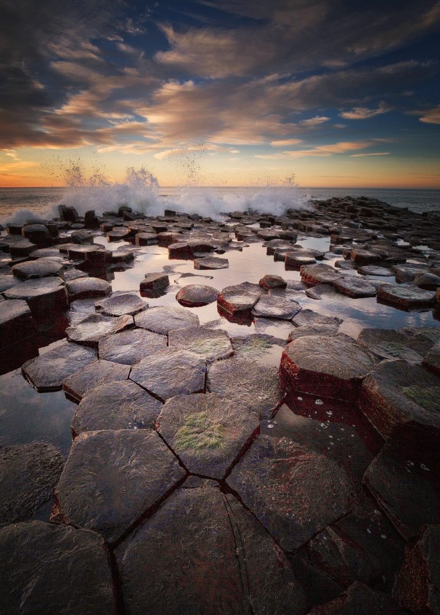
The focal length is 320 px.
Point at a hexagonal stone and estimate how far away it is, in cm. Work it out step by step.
Pixel: (114, 480)
Endpoints: (52, 518), (168, 449)
Size in pixels = √((168 - 52)² + (518 - 449)²) = 135 px
Actual size ≈ 42.7 cm
Distance = focal length × actual size / size in pixels = 320 × 42.7 / 135 = 101.2 cm
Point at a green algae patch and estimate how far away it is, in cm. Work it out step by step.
Pixel: (199, 433)
Endpoints: (174, 438), (224, 428)
Size in pixels = √((224 - 174)² + (438 - 428)²) = 51 px
Actual size ≈ 18.4 cm
Distance = focal length × actual size / size in pixels = 320 × 18.4 / 51 = 115.5 cm
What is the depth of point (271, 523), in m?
0.952
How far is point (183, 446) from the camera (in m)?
1.122
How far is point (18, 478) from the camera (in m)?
1.065
